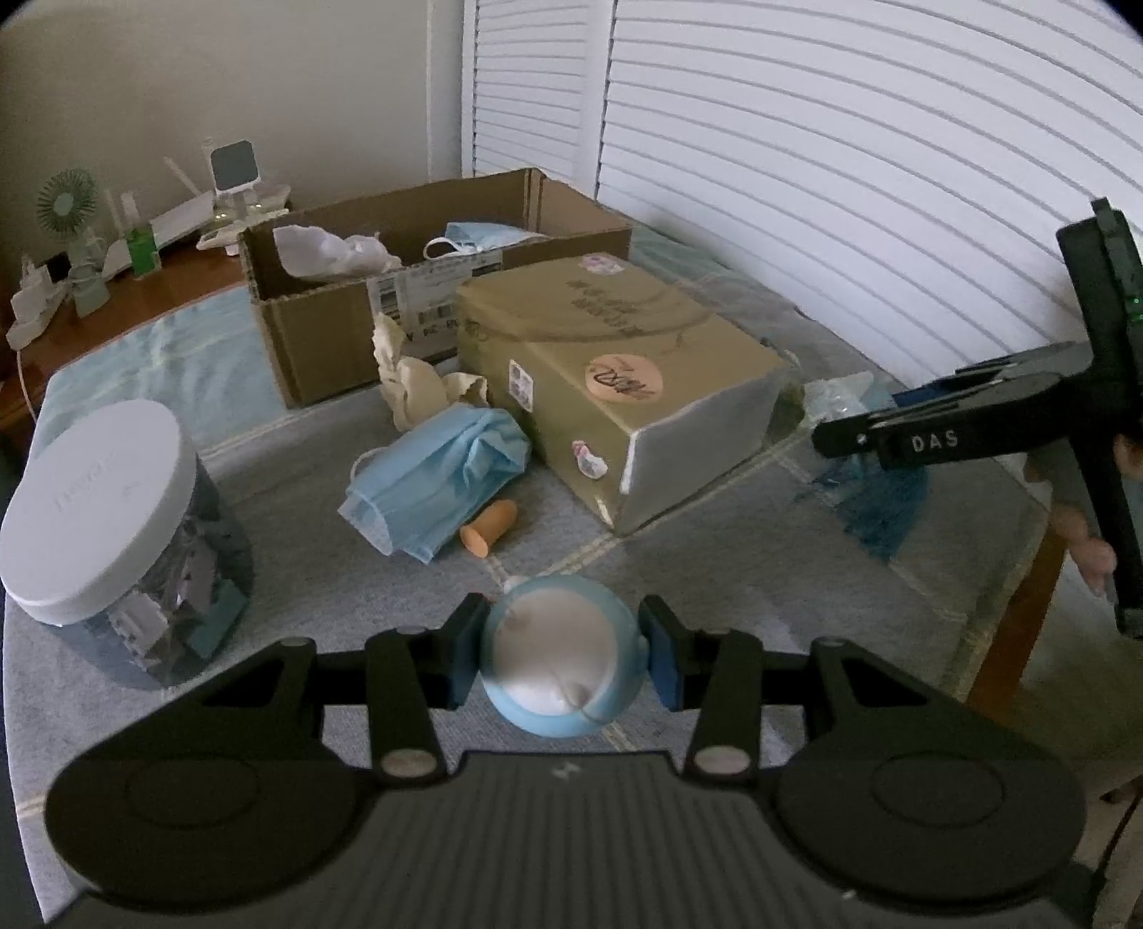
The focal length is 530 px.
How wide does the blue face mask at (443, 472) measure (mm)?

About 43 mm

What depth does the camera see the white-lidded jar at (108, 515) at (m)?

About 0.125 m

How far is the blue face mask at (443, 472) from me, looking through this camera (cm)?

About 20.4 cm

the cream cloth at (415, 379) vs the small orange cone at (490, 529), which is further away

The cream cloth

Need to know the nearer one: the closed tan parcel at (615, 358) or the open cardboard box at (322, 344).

The closed tan parcel

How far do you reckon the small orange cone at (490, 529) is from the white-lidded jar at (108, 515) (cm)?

About 14.4 cm

